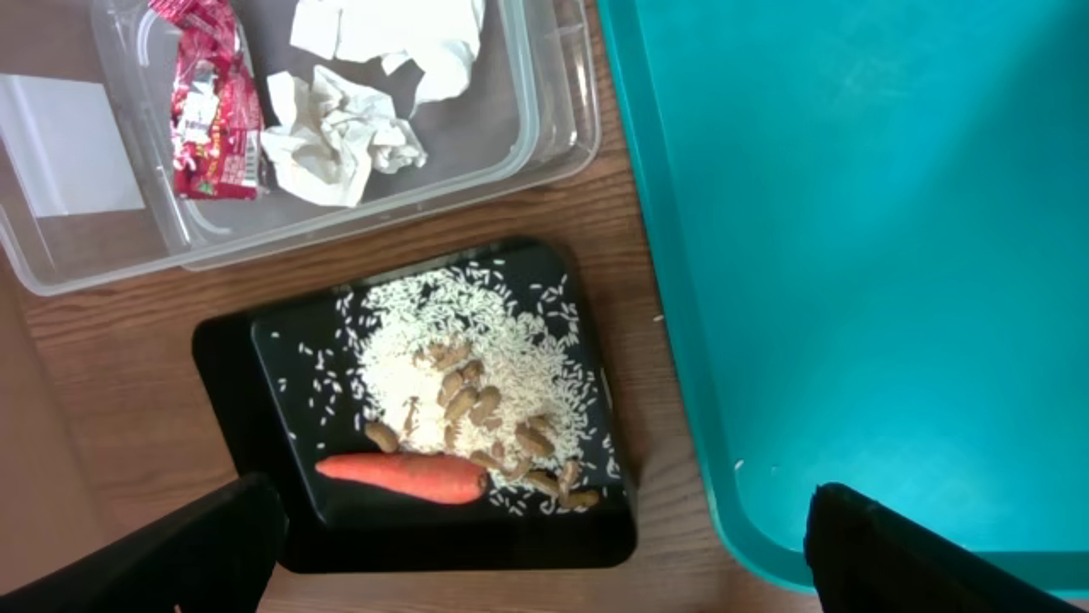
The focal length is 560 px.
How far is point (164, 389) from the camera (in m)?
0.45
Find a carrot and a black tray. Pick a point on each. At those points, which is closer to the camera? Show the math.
Carrot: at (444, 479), depth ≈ 34.5 cm
Black tray: at (364, 528), depth ≈ 40.4 cm
Depths: 34.5 < 40.4
Closer: carrot
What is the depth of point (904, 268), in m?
0.25
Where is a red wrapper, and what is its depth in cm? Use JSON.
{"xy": [216, 125], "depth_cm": 33.0}
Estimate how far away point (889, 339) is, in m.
0.26
